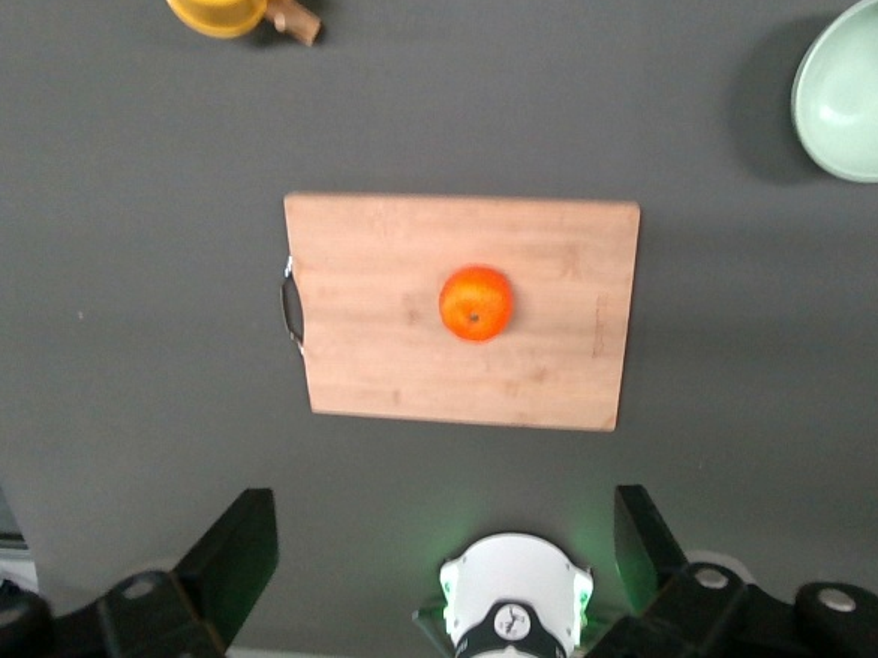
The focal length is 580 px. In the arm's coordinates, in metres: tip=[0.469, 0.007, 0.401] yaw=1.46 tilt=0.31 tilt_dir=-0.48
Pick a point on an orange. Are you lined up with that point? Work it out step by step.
Orange: at (477, 294)
Where the gripper would land: (519, 214)
Gap right in the image ≈ -0.035 m
Gap up in the image ≈ -0.059 m
Image right, in the arm's axes = (cos(yaw), sin(yaw)) = (cos(1.46), sin(1.46)) = (0.111, 0.994)
Image up, in the arm's axes = (-sin(yaw), cos(yaw)) = (-0.994, 0.111)
Move = gap right × image right + gap up × image up = -0.035 × (0.111, 0.994) + (-0.059) × (-0.994, 0.111) = (0.055, -0.041) m
Goal = tip + move = (0.469, 0.007) + (0.055, -0.041) = (0.524, -0.034) m
Length of the move = √(0.055² + (-0.041)²) = 0.069 m
Lined up (within 0.02 m)? 0.069 ≥ 0.02, so no
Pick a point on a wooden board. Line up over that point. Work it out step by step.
Wooden board: at (375, 257)
Where the gripper would land: (519, 214)
Gap right in the image ≈ -0.138 m
Gap up in the image ≈ -0.042 m
Image right, in the arm's axes = (cos(yaw), sin(yaw)) = (cos(1.46), sin(1.46)) = (0.111, 0.994)
Image up, in the arm's axes = (-sin(yaw), cos(yaw)) = (-0.994, 0.111)
Move = gap right × image right + gap up × image up = -0.138 × (0.111, 0.994) + (-0.042) × (-0.994, 0.111) = (0.026, -0.142) m
Goal = tip + move = (0.469, 0.007) + (0.026, -0.142) = (0.495, -0.135) m
Length of the move = √(0.026² + (-0.142)²) = 0.144 m
Lined up before the move (within 0.02 m)? 0.144 ≥ 0.02, so no
